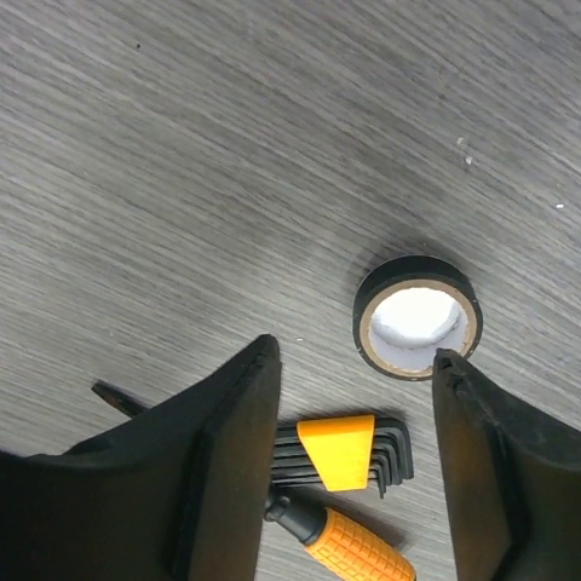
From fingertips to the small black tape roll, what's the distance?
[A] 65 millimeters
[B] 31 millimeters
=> [B]
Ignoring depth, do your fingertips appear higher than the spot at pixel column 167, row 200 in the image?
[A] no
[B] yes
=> [A]
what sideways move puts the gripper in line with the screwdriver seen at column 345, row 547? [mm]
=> 5 millimeters left
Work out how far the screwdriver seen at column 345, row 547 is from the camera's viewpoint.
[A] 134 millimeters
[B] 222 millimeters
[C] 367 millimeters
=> [B]
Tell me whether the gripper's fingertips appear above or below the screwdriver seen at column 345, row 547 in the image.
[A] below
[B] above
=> [B]
